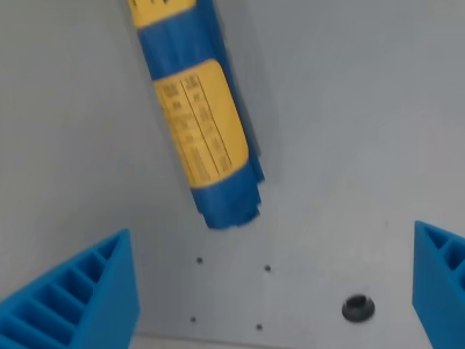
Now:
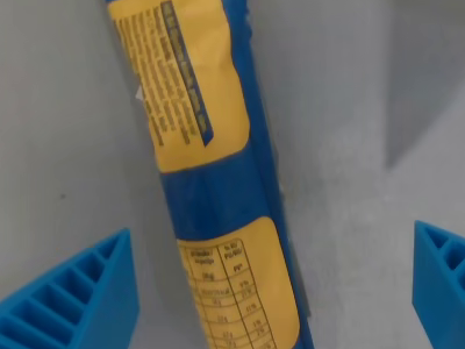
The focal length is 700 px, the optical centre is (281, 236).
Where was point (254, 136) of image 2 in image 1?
[199, 1]
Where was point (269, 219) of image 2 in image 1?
[216, 61]
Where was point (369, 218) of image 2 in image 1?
[295, 70]
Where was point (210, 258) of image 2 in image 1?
[177, 90]
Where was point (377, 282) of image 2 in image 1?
[308, 123]
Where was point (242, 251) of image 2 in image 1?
[198, 84]
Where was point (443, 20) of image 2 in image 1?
out of view
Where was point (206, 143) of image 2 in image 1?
[165, 1]
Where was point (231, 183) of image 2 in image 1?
[186, 32]
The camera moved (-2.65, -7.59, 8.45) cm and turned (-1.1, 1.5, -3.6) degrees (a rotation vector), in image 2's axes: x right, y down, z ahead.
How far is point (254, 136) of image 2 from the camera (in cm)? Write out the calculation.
In image 1: (199, 1)
Lens distortion: small
With the camera's turn undone = (199, 1) rotated by (1.1, -1.5, 3.6) degrees = (195, -20)
Parallax in y = -20 - 136 = -156 px
Pixels from centre = -20 - 236 = -256 px
Depth = (focal length * move down - pixels from centre * move ahead) / parallax = (700 * (-7.59) - (-256) * 8.45) / (-156) = (-5313 - (-2163.2)) / (-156) = -3149.8 / (-156) = 20.2 cm
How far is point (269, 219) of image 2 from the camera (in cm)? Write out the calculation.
In image 1: (216, 61)
Lens distortion: small
With the camera's turn undone = (216, 61) rotated by (1.1, -1.5, 3.6) degrees = (209, 42)
Parallax in y = 42 - 219 = -177 px
Pixels from centre = 42 - 236 = -194 px
Depth = (focal length * move down - pixels from centre * move ahead) / parallax = (700 * (-7.59) - (-194) * 8.45) / (-177) = (-5313 - (-1639.3)) / (-177) = -3673.7 / (-177) = 20.8 cm
